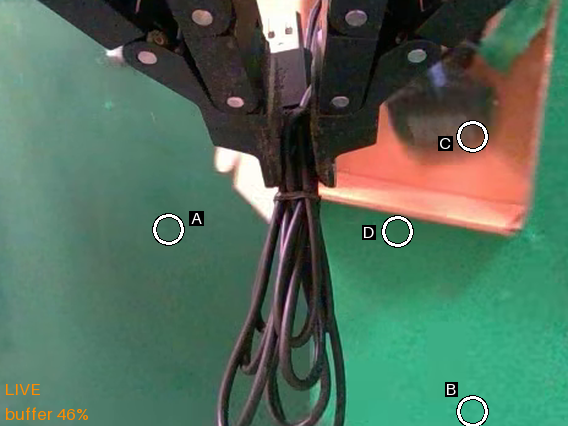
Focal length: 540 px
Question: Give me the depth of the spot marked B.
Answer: 18.8 inches

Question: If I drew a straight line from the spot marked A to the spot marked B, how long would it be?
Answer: 16.3 inches

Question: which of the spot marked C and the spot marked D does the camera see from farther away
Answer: the spot marked D

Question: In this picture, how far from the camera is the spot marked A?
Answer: 27.3 inches

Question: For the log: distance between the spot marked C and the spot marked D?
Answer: 4.5 inches

